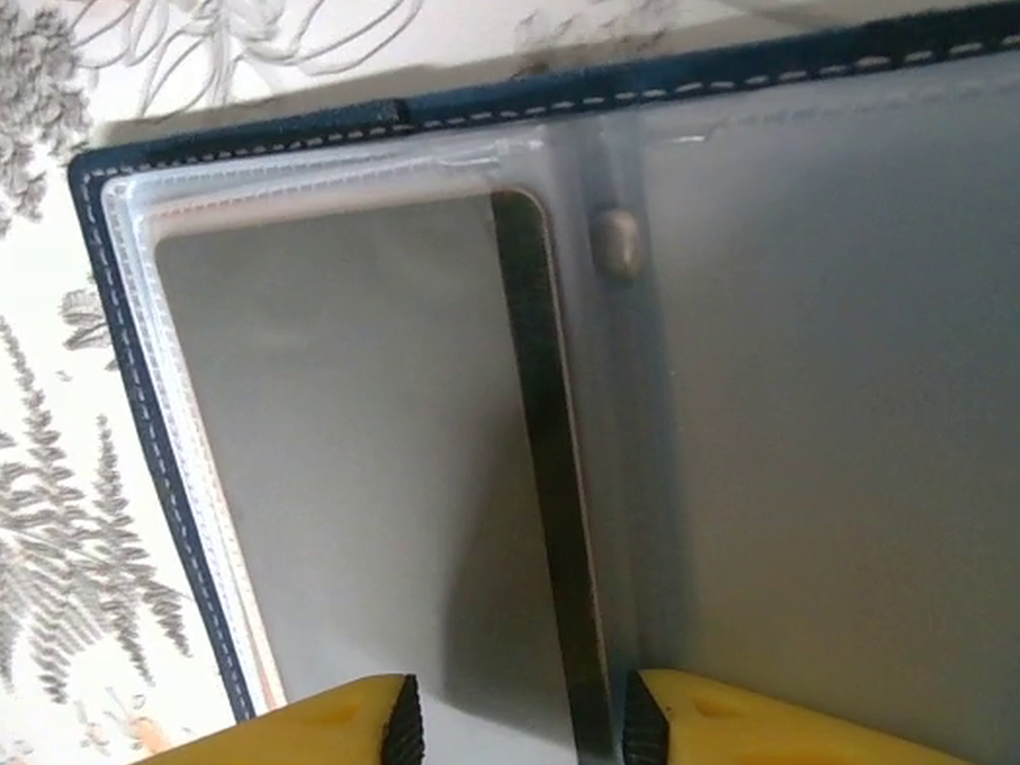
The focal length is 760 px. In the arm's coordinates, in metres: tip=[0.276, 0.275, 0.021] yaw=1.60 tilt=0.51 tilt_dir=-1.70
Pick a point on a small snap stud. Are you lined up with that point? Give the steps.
Small snap stud: at (614, 242)
Spot straight below the gripper: (536, 690)
Gap right in the picture ≈ 0.009 m
Gap up in the picture ≈ 0.057 m
Picture right, in the arm's axes = (cos(yaw), sin(yaw)) = (cos(1.60), sin(1.60)) = (-0.029, 1.000)
Picture up, in the arm's axes = (-sin(yaw), cos(yaw)) = (-1.000, -0.029)
Move = gap right × picture right + gap up × picture up = 0.009 × (-0.029, 1.000) + 0.057 × (-1.000, -0.029) = (-0.057, 0.007) m
Goal = tip + move = (0.276, 0.275) + (-0.057, 0.007) = (0.219, 0.282) m
Distance to move = √((-0.057)² + 0.007²) = 0.057 m
Lined up (within 0.02 m)? 0.057 ≥ 0.02, so no
